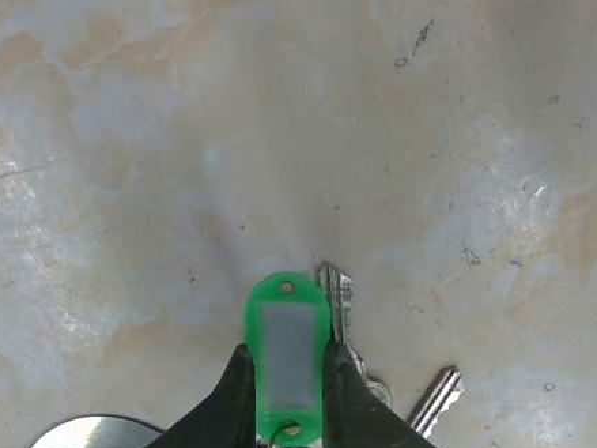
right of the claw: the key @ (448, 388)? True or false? True
